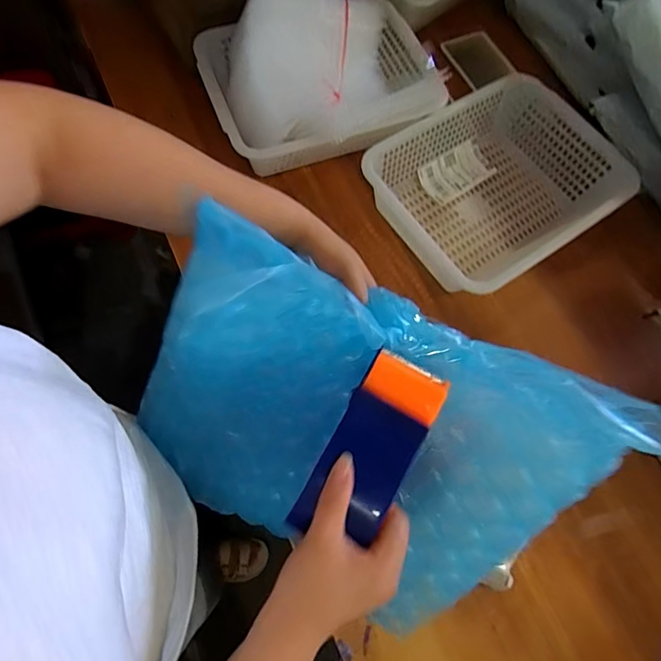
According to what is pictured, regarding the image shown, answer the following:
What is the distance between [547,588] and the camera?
605mm

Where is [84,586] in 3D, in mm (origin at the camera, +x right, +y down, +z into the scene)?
(-109, 113, 199)

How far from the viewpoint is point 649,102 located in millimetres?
640

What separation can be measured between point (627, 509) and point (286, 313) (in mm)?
570

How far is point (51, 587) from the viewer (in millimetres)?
187

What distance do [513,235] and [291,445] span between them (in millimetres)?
521

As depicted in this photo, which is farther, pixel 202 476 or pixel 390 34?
pixel 390 34

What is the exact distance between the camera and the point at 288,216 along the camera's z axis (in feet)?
1.234

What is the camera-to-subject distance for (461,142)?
76.9 centimetres

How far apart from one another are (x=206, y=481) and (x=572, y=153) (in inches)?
28.35

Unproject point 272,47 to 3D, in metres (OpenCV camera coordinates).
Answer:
(-0.081, -0.389, 0.601)

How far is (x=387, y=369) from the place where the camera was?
1.139 feet

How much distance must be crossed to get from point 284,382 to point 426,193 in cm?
48.6

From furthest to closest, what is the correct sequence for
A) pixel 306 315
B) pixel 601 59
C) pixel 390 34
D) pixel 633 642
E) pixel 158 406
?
pixel 601 59
pixel 390 34
pixel 633 642
pixel 158 406
pixel 306 315

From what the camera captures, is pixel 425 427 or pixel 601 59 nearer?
pixel 425 427

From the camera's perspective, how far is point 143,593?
11.65 inches

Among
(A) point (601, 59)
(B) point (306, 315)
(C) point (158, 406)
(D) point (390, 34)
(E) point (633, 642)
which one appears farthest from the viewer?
(A) point (601, 59)

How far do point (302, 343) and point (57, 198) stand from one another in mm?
207

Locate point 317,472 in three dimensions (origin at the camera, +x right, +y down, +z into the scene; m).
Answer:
(-0.010, 0.099, 0.325)

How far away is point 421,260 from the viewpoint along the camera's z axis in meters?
0.718

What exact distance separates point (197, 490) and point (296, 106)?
51.6 centimetres

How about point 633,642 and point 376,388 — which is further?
point 633,642

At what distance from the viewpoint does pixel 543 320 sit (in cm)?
75.3
